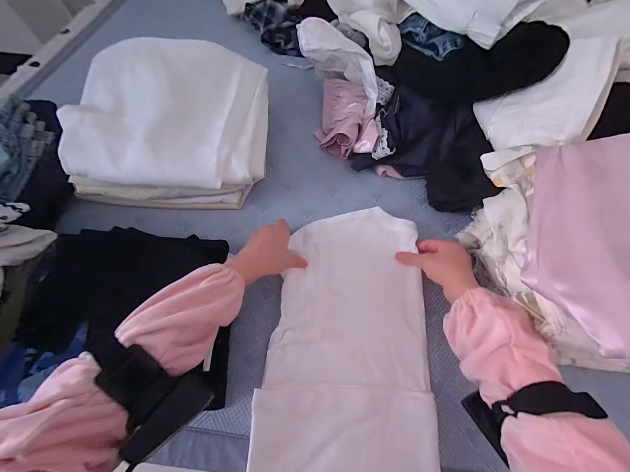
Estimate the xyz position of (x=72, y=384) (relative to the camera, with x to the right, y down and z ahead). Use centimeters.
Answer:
(-18.0, 11.0, 19.8)

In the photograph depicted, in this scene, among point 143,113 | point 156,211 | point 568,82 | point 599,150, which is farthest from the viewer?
point 156,211

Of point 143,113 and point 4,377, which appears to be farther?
point 143,113

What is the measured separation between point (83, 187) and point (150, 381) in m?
0.40

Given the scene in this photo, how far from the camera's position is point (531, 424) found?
0.22m

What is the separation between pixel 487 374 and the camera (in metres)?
0.27

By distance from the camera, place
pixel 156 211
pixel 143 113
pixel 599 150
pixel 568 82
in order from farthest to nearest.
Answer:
pixel 156 211 → pixel 143 113 → pixel 568 82 → pixel 599 150

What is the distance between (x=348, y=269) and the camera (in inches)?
16.75

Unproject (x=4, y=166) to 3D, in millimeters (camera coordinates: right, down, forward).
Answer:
(-474, -106, 406)

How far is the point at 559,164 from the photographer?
296mm

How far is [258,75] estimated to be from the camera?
48.1cm

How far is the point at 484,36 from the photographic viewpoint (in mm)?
396

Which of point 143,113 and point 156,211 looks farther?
point 156,211

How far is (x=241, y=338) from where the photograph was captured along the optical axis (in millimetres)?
381

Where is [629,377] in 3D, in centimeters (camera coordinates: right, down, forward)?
(43.1, 19.4, 36.5)

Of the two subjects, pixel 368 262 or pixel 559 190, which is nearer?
pixel 559 190

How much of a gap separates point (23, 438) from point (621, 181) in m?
0.54

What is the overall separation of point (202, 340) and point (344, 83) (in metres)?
0.59

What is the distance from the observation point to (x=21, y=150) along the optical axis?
435mm

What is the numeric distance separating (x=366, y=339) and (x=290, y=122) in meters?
0.47

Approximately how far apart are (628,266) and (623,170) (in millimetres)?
107

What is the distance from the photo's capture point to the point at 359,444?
320 mm

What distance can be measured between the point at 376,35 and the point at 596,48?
300 millimetres
